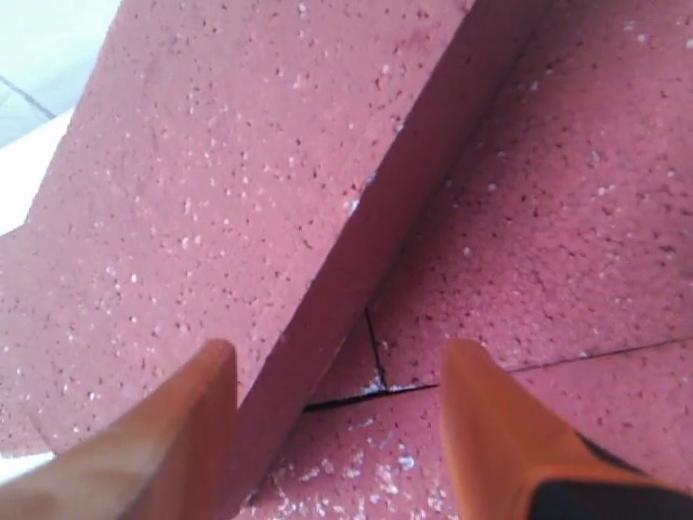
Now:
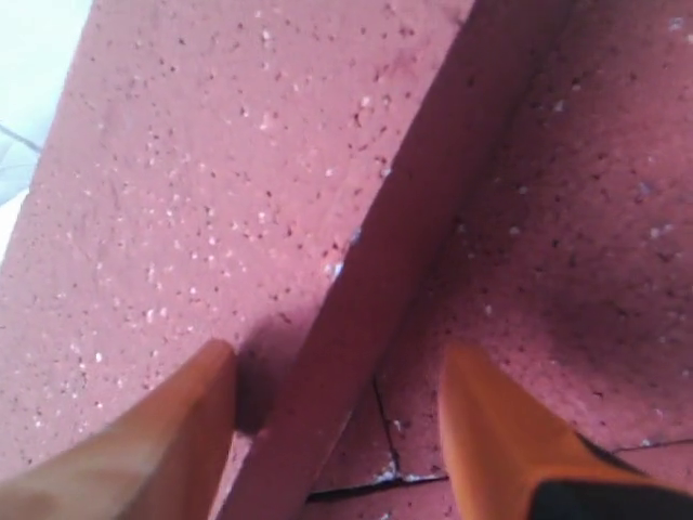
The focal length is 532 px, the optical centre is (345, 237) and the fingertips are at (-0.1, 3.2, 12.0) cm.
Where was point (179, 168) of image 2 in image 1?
[217, 117]
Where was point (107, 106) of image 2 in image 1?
[150, 59]
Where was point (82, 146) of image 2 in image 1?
[123, 94]
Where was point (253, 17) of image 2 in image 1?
out of view
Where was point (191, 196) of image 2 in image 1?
[227, 142]
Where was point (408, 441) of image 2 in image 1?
[393, 358]
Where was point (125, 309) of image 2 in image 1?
[161, 237]
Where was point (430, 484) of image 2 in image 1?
[410, 393]
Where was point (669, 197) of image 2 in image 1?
[614, 163]
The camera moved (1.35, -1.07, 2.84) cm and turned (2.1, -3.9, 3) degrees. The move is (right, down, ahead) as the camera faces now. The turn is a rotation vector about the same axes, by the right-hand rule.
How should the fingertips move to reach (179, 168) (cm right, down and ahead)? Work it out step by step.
In image 1: (217, 117)
Lens distortion: small
With the camera's turn undone = (217, 117) rotated by (-2.1, 3.9, -3) degrees = (250, 145)
Disparity in x = 250 − 179 = 71 px
Pixels from centre = 250 − 345 = -95 px
Depth = (focal length × move right − pixels from centre × move ahead) ÷ disparity = (532 × 1.35 − (-95) × 2.84) ÷ 71 = (718.2 − (-269.8)) ÷ 71 = 988 ÷ 71 = 13.9 cm
Right of the camera = (x − centre x) × depth ÷ focal length = (179 − 345) × 13.9 ÷ 532 = -4.3 cm
Down from the camera = (y − centre y) × depth ÷ focal length = (168 − 237) × 13.9 ÷ 532 = -1.8 cm
From the fingertips = (right, down, depth) − fingertips = (-4.3, -1.8, 13.9) − (-0.1, 3.2, 12.0) = (-4.2, -5.0, 1.9) cm
Would the fingertips close on that exact spot? no
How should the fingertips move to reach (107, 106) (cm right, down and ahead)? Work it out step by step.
In image 1: (150, 59)
Lens distortion: small
With the camera's turn undone = (150, 59) rotated by (-2.1, 3.9, -3) degrees = (184, 93)
Disparity in x = 184 − 107 = 77 px
Pixels from centre = 184 − 345 = -161 px
Depth = (focal length × move right − pixels from centre × move ahead) ÷ disparity = (532 × 1.35 − (-161) × 2.84) ÷ 77 = (718.2 − (-457.24)) ÷ 77 = 1175.44 ÷ 77 = 15.3 cm
Right of the camera ≈ -6.7 cm
Down from the camera ≈ -3.7 cm
From the fingertips = (right, down, depth) − fingertips = (-6.7, -3.7, 15.3) − (-0.1, 3.2, 12.0) = (-6.6, -6.9, 3.3) cm
Would the fingertips close on that exact spot? no
